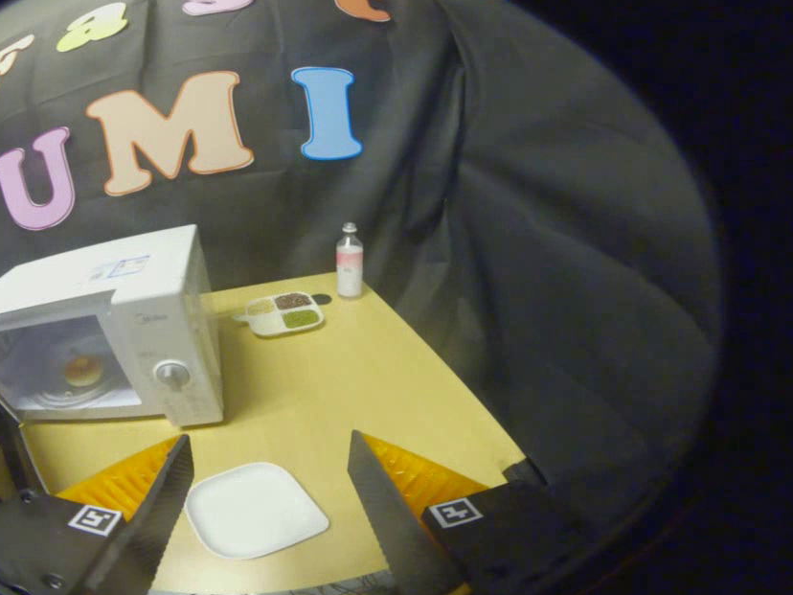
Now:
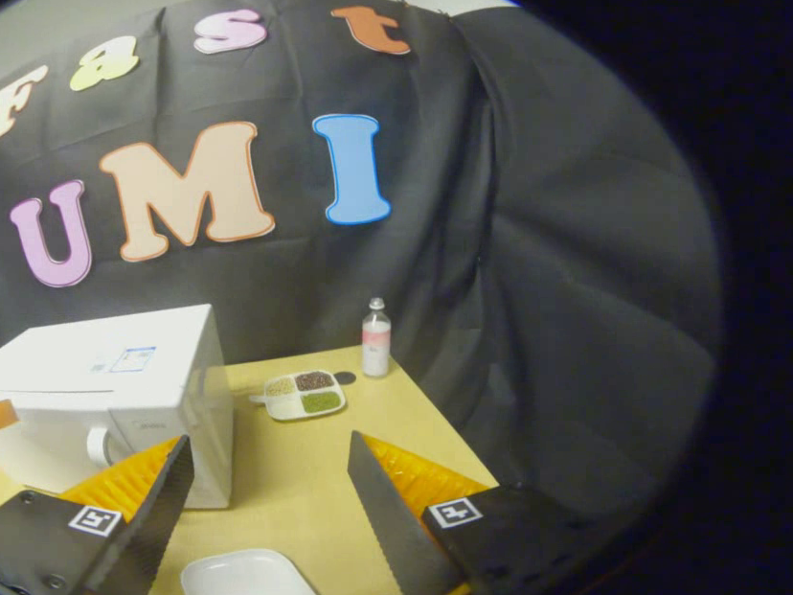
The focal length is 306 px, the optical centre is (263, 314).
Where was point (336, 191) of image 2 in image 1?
[311, 131]
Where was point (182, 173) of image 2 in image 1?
[166, 115]
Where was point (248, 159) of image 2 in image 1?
[230, 102]
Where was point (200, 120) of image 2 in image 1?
[185, 70]
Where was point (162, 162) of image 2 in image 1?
[147, 106]
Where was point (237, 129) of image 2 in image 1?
[221, 77]
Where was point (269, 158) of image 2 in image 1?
[250, 102]
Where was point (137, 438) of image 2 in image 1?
[139, 332]
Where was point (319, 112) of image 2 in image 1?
[298, 65]
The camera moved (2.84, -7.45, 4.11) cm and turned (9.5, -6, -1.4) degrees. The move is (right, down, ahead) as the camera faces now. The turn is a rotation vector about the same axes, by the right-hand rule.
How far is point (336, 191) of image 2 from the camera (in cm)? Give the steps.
Same point in image 1: (311, 131)
Lens distortion: too large to triangulate
Depth ≈ 62.2 cm
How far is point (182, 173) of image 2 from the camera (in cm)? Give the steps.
Same point in image 1: (166, 115)
Lens distortion: too large to triangulate
Depth ≈ 59.5 cm
